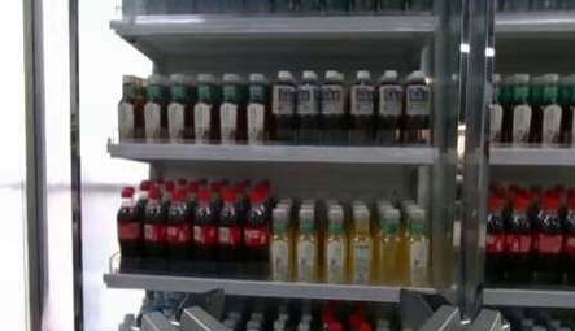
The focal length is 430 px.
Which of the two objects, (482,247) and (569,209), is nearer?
(482,247)

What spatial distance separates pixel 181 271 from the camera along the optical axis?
1.15 m

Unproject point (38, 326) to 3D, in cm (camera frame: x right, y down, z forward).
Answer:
(-112.1, 72.2, 187.0)

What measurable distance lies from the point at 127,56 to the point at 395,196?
1.19 m

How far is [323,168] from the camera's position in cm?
144.2

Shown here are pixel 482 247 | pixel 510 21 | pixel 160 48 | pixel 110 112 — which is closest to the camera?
pixel 482 247

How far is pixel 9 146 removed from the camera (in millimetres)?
1913

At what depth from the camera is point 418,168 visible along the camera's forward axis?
1.44 m

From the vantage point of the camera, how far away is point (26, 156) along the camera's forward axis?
6.099 feet

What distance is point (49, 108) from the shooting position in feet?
6.17

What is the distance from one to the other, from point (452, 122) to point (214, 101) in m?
0.61

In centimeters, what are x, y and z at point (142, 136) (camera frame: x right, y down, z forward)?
(-40.6, -7.9, 120.4)

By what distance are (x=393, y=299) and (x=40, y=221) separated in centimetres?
158.4

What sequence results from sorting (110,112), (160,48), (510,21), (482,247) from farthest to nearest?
(110,112), (160,48), (510,21), (482,247)

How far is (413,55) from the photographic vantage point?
1.29 m

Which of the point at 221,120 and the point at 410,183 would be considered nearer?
the point at 221,120

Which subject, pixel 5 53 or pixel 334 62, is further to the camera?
pixel 5 53

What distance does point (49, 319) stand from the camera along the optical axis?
1.89 m

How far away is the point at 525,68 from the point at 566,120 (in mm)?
334

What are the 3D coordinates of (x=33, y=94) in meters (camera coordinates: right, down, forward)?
(-1.095, -0.306, 1.857)

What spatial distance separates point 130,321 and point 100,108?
3.319ft

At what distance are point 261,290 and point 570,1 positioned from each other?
3.496 ft

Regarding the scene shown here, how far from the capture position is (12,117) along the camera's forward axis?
1911 mm
